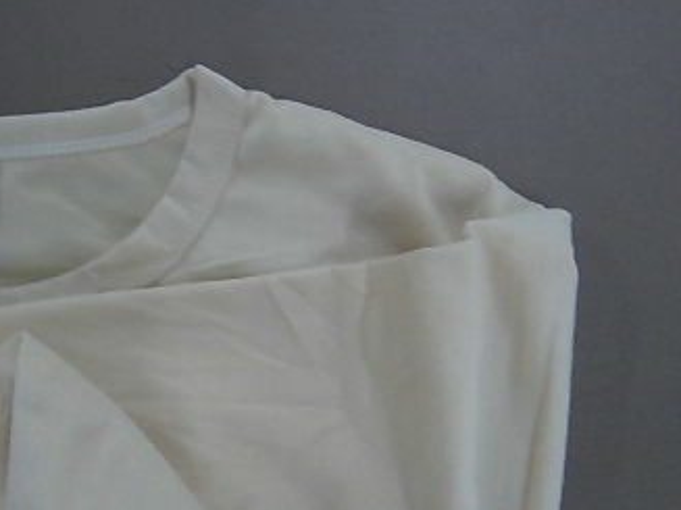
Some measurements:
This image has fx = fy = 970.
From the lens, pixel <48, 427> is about 12.1 inches away.
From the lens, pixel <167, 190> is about 13.3 inches away.
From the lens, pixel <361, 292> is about 13.1 inches away.
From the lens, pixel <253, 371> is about 13.0 inches away.
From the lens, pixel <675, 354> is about 13.5 inches away.
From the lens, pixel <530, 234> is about 12.7 inches away.
